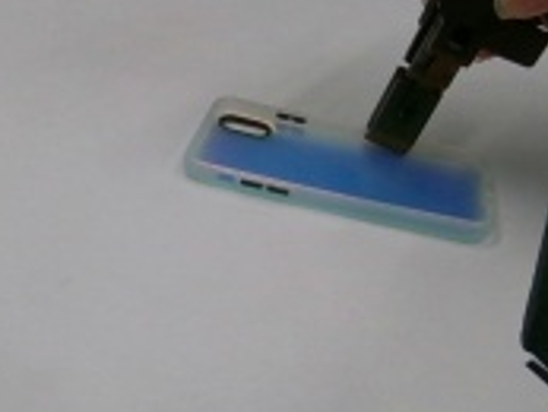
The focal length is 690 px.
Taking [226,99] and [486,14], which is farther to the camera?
[226,99]

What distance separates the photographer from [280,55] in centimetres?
48.4

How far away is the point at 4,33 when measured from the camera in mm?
453

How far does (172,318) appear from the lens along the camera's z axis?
0.853 ft

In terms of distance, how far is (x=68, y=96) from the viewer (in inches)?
15.45

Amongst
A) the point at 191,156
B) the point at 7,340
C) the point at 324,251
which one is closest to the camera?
the point at 7,340

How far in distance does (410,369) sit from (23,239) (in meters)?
0.163

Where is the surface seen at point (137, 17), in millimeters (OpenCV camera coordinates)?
(-103, -142, 509)

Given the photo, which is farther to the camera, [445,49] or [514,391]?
[445,49]

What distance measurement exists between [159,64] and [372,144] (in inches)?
5.87

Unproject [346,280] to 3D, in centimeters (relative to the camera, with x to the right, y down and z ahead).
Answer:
(2.9, 3.1, 29.7)

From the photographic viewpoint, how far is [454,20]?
0.324 meters

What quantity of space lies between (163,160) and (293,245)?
0.088 metres

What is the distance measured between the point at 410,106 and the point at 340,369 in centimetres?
15.9

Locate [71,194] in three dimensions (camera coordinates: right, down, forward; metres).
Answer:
(-0.096, -0.005, 0.314)

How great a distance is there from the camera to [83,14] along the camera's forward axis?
50.0 cm

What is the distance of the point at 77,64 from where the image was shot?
0.428 meters

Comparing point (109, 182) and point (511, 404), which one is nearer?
point (511, 404)

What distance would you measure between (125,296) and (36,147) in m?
0.121

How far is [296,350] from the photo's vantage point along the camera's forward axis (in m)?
0.259

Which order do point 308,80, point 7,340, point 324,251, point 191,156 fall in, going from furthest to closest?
point 308,80 > point 191,156 > point 324,251 > point 7,340

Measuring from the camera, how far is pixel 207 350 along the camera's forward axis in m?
0.250

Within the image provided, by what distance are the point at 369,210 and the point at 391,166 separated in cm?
4.3
